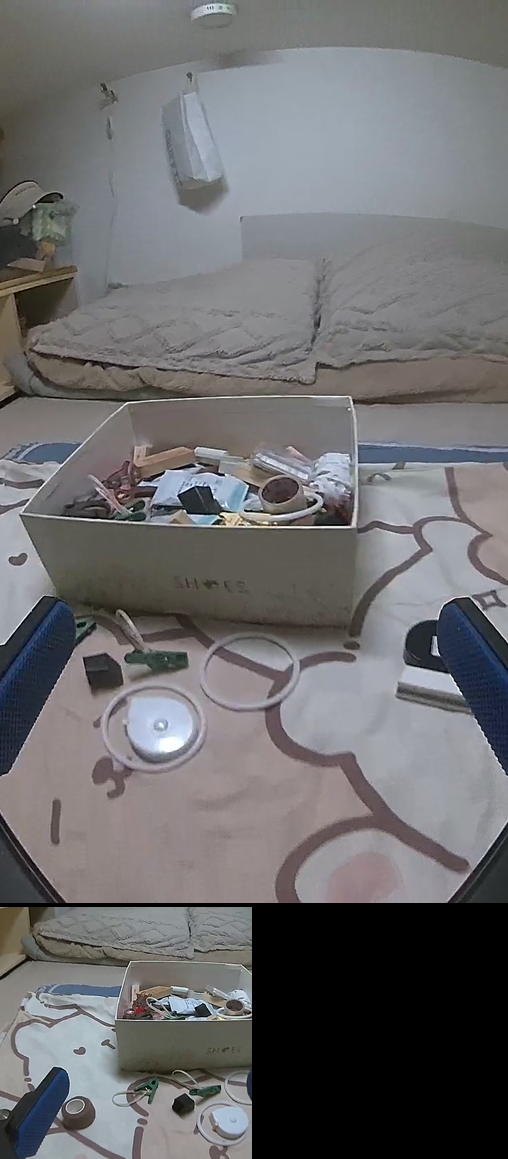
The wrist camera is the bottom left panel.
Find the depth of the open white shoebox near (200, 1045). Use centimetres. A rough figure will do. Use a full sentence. Relative to the camera, the open white shoebox near (200, 1045) sits at a depth of 33cm.
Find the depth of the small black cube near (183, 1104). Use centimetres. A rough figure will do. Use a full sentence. Relative to the camera, the small black cube near (183, 1104) sits at a depth of 28cm.
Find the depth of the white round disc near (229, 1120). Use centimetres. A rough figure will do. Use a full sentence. Relative to the camera, the white round disc near (229, 1120) sits at a depth of 26cm.
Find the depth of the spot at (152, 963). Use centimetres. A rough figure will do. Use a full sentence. Relative to the camera, the spot at (152, 963) sits at a depth of 52cm.
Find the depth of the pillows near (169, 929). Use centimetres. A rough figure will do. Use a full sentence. Relative to the camera, the pillows near (169, 929) sits at a depth of 83cm.
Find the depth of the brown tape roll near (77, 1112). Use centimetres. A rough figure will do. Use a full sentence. Relative to the camera, the brown tape roll near (77, 1112) sits at a depth of 28cm.
